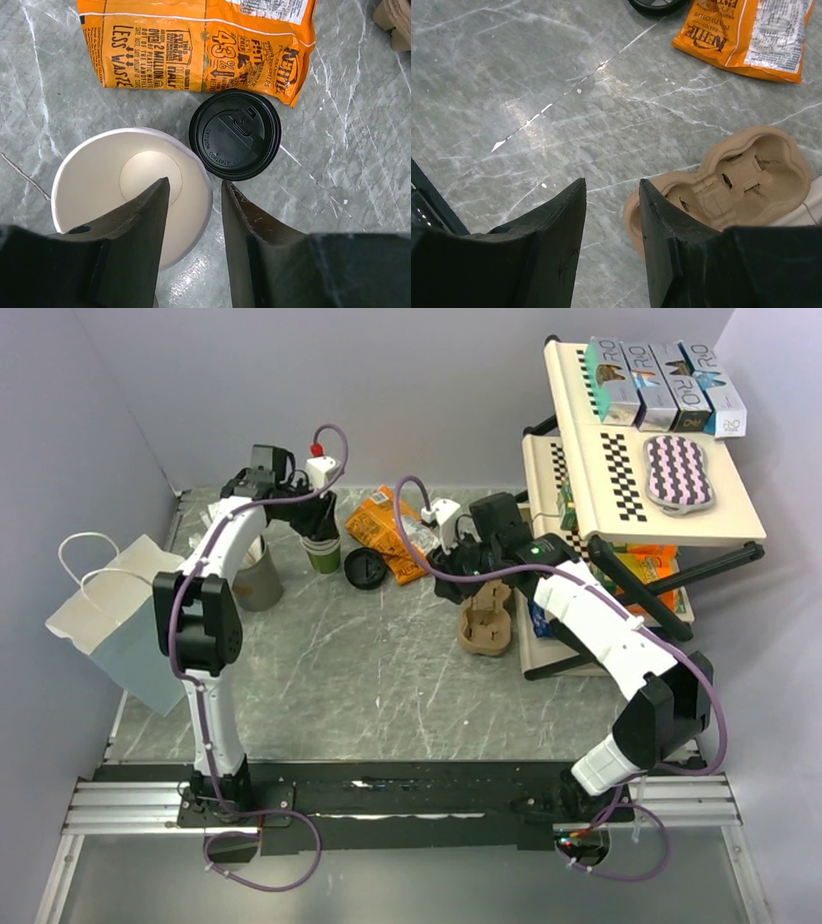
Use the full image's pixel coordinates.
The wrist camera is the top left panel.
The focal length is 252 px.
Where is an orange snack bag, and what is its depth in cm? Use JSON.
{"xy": [192, 45], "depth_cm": 24.6}
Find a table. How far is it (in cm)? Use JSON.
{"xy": [347, 192], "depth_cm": 31.6}
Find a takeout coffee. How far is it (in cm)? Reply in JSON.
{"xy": [234, 133], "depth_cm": 26.5}
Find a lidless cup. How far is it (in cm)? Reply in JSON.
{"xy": [96, 186], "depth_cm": 18.1}
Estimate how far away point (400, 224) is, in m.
0.33
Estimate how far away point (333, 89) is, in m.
0.31
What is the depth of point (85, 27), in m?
0.24
